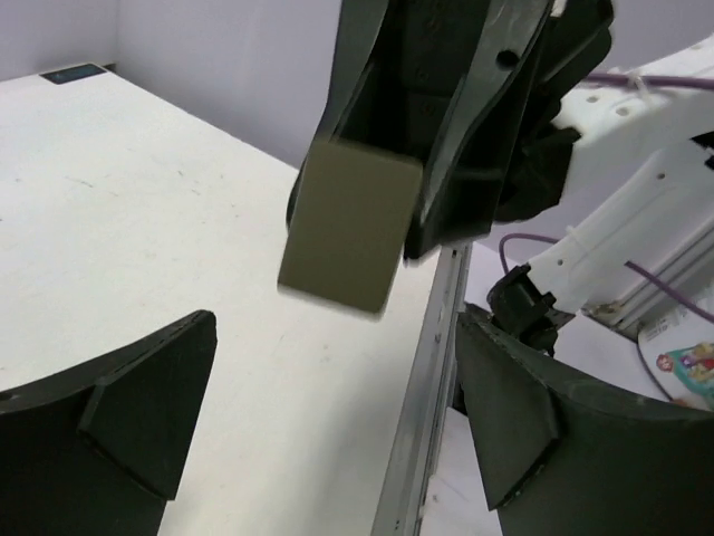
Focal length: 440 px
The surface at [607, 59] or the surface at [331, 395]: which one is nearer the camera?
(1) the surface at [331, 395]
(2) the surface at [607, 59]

1

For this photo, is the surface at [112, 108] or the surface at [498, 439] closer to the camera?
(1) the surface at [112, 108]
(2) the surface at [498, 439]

2

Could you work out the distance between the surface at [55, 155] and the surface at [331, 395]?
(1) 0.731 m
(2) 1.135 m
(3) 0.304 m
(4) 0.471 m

4

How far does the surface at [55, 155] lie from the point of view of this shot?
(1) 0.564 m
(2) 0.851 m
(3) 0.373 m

1

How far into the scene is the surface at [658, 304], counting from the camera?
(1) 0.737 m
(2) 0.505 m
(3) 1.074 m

1

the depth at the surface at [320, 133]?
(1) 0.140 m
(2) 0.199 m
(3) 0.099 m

1

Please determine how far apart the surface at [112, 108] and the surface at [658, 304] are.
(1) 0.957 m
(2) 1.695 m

1

